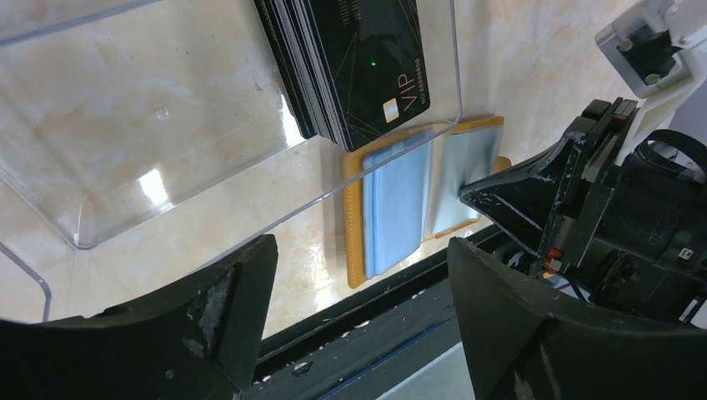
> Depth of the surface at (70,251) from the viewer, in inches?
Somewhere near 6.8 in.
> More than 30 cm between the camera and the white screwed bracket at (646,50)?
nope
